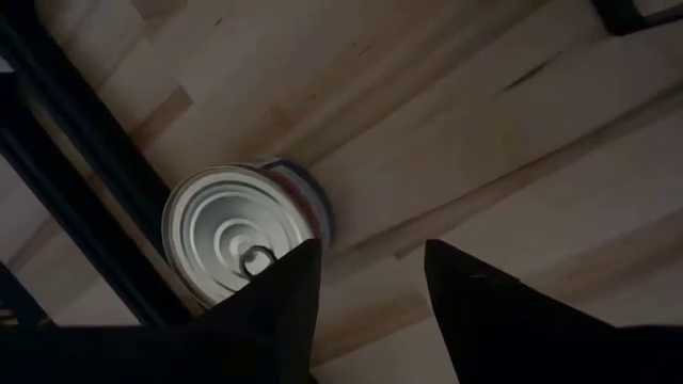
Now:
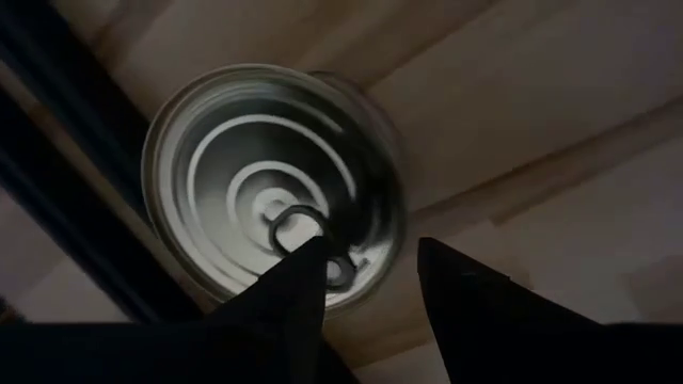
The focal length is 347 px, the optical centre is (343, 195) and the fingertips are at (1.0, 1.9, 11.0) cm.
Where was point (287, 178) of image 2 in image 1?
[251, 229]
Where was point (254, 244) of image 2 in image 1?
[230, 270]
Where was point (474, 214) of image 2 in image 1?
[382, 250]
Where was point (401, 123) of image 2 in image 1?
[335, 189]
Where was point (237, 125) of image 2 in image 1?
[221, 197]
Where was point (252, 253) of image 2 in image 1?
[228, 275]
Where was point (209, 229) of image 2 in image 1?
[202, 259]
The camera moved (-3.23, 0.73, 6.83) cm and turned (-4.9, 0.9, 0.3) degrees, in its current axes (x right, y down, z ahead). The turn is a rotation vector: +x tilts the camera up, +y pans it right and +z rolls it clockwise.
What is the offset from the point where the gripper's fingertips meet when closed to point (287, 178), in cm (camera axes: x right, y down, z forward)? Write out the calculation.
Match in image 1: (251, 229)
Lens distortion: small
With the camera's turn undone = (251, 229) rotated by (4.9, -0.9, -0.3) degrees = (246, 200)
Disparity in x = 246 - 287 = -41 px
Pixels from centre = 246 - 343 = -97 px
Depth = (focal length * move right - pixels from centre * move ahead) / disparity = (347 * (-3.23) - (-97) * 6.83) / (-41) = (-1120.81 - (-662.51)) / (-41) = -458.3 / (-41) = 11.2 cm
Right of the camera = (x - centre x) * depth / focal length = (287 - 343) * 11.2 / 347 = -1.8 cm
Down from the camera = (y - centre y) * depth / focal length = (178 - 195) * 11.2 / 347 = -0.5 cm
From the fingertips = (right, down, depth) - fingertips = (-1.8, -0.5, 11.2) - (1.0, 1.9, 11.0) = (-2.8, -2.4, 0.2) cm
If I closed now, would that point be between the fingertips? no
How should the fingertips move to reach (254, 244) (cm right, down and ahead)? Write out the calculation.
Match in image 1: (230, 270)
Lens distortion: small
With the camera's turn undone = (230, 270) rotated by (4.9, -0.9, -0.3) degrees = (226, 240)
Disparity in x = 226 - 254 = -28 px
Pixels from centre = 226 - 343 = -117 px
Depth = (focal length * move right - pixels from centre * move ahead) / disparity = (347 * (-3.23) - (-117) * 6.83) / (-28) = (-1120.81 - (-799.11)) / (-28) = -321.7 / (-28) = 11.5 cm
Right of the camera = (x - centre x) * depth / focal length = (254 - 343) * 11.5 / 347 = -2.9 cm
Down from the camera = (y - centre y) * depth / focal length = (244 - 195) * 11.5 / 347 = 1.6 cm
From the fingertips = (right, down, depth) - fingertips = (-2.9, 1.6, 11.5) - (1.0, 1.9, 11.0) = (-3.9, -0.3, 0.5) cm
If I closed now, would that point be between the fingertips? maybe
